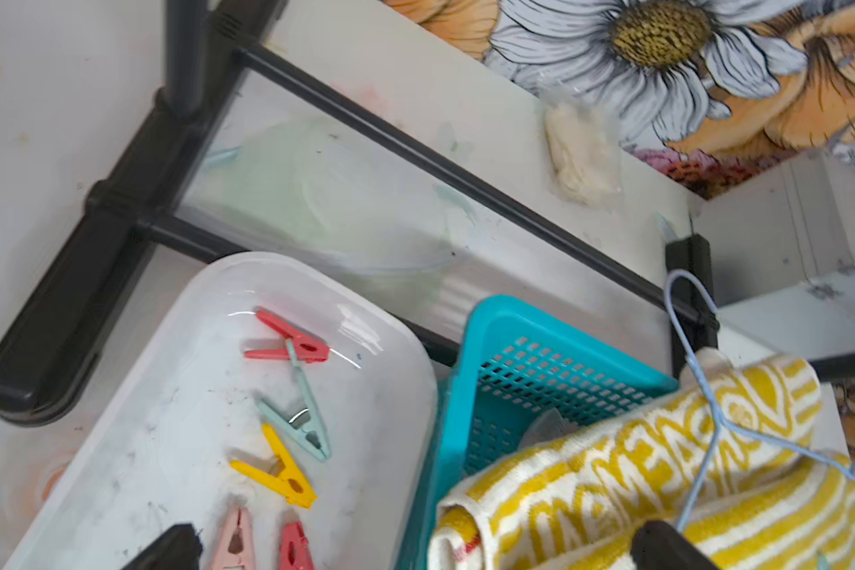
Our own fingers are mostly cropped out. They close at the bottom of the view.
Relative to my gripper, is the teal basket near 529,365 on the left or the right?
I'd say right.

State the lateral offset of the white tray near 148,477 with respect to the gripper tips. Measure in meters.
Looks like 0.157 meters left.

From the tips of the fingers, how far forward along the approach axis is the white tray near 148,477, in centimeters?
Something like 12.4 centimeters.

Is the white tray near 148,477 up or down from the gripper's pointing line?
For pointing at the white tray near 148,477, the required vertical shift in the end effector's frame is down.

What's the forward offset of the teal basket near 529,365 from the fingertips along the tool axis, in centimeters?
21.0 centimeters or so.

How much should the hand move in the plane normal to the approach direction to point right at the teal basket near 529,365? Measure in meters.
The gripper should go 0.077 meters right and 0.103 meters down.

